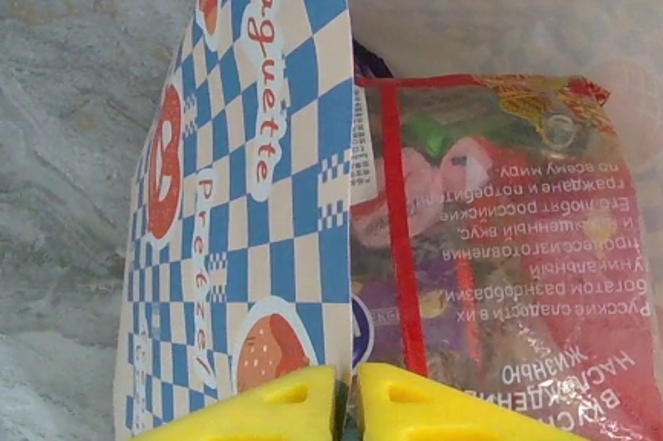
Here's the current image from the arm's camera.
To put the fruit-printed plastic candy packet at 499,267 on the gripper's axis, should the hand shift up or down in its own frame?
The gripper should go down.
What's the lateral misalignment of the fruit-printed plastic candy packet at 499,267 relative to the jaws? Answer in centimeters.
Probably 6 cm to the right.
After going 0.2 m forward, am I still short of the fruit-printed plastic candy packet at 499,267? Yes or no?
No
